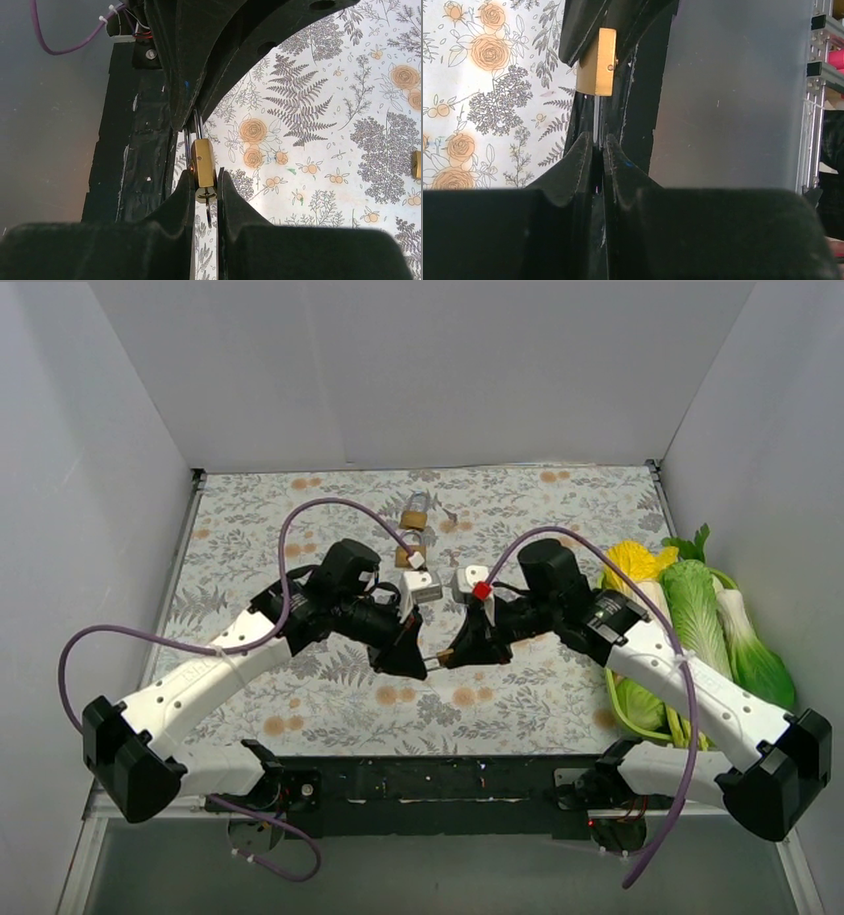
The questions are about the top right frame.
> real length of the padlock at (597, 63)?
The maximum extent of the padlock at (597, 63) is roughly 26 mm.
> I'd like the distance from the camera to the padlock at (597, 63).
Relative to the camera, the padlock at (597, 63) sits at a depth of 113 mm.
